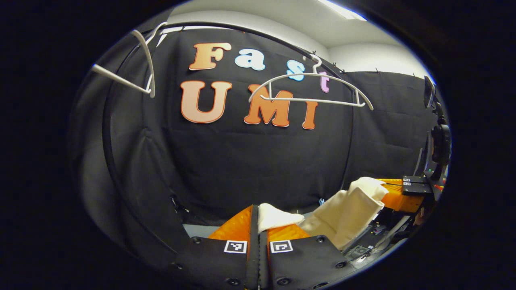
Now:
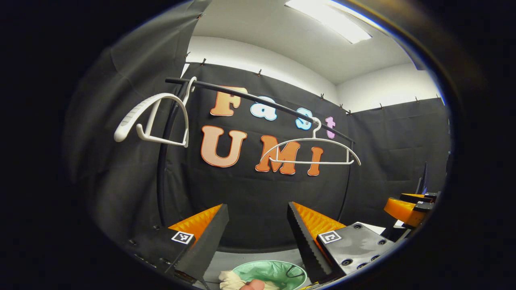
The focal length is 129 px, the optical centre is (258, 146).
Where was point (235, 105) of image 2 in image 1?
[217, 58]
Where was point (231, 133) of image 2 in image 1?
[214, 84]
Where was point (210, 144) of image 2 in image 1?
[191, 99]
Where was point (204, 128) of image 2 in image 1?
[183, 84]
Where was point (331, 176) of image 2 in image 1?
[327, 131]
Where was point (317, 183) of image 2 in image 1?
[313, 138]
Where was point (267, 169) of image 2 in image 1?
[258, 121]
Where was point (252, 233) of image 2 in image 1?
[249, 198]
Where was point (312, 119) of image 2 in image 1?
[310, 56]
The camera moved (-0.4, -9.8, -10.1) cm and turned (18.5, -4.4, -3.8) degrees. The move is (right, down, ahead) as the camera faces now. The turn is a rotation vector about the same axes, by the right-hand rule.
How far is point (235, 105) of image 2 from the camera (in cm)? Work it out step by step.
Same point in image 1: (217, 58)
Lens distortion: too large to triangulate
Estimated depth ≈ 96.9 cm
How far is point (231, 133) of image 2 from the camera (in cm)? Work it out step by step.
Same point in image 1: (214, 84)
Lens distortion: too large to triangulate
Estimated depth ≈ 93.7 cm
